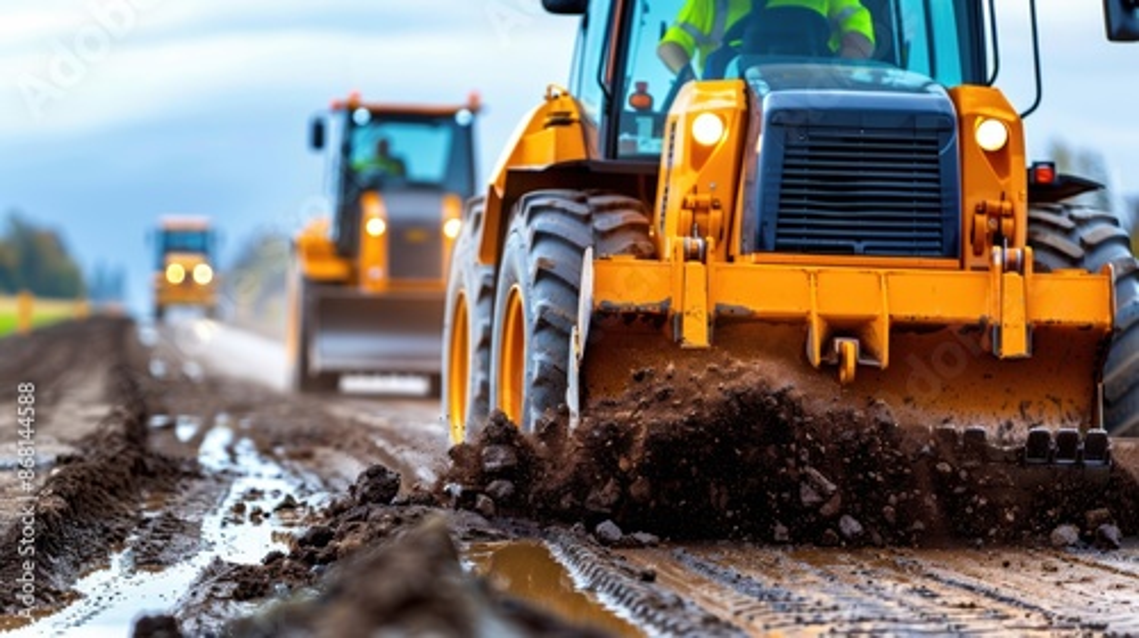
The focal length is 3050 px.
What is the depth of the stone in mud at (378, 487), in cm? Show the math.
Edge pixels: (349, 487), (400, 487)
True span ≈ 22.7 cm
Span in pixels = 400 − 349 = 51 px
Depth = focal length × true span / span in pixels = 3050 × 22.7 / 51 = 1357.5 cm
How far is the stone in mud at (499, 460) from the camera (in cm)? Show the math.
Edge pixels: (482, 458), (518, 458)
True span ≈ 15.4 cm
Span in pixels = 518 − 482 = 36 px
Depth = focal length × true span / span in pixels = 3050 × 15.4 / 36 = 1304.7 cm
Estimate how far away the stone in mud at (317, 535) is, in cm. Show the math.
Edge pixels: (301, 534), (332, 538)
True span ≈ 12.7 cm
Span in pixels = √((332 − 301)² + (538 − 534)²) = 31 px
Depth = focal length × true span / span in pixels = 3050 × 12.7 / 31 = 1249.5 cm
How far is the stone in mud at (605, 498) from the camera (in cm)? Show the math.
Edge pixels: (587, 496), (619, 496)
True span ≈ 13.5 cm
Span in pixels = 619 − 587 = 32 px
Depth = focal length × true span / span in pixels = 3050 × 13.5 / 32 = 1286.7 cm
